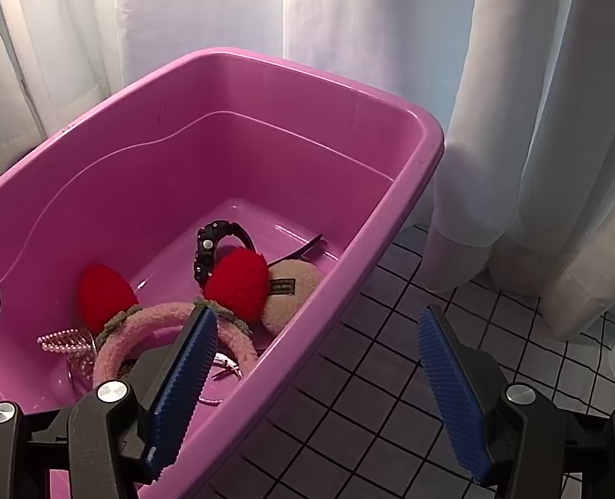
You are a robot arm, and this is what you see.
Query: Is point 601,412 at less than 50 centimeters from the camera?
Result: Yes
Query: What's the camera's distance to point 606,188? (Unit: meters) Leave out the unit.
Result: 0.263
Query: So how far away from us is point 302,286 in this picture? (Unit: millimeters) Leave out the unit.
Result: 349
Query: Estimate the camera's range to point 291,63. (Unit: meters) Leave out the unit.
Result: 0.315
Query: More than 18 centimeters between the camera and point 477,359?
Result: No
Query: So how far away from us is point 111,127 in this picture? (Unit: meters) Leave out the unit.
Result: 0.295
